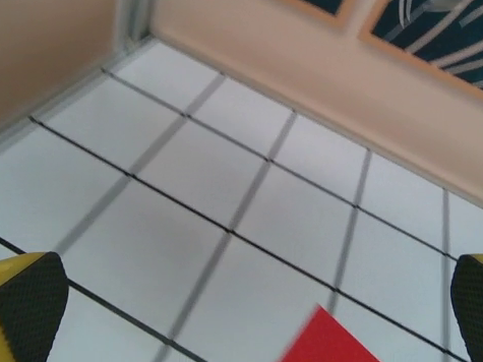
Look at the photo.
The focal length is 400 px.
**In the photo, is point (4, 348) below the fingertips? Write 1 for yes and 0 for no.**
1.

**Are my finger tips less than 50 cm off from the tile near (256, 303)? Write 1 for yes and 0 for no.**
1

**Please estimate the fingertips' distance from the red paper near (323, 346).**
Straight-line range from the fingertips to the red paper near (323, 346): 0.245 m.

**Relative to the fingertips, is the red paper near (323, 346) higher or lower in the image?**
The red paper near (323, 346) is lower in the image.

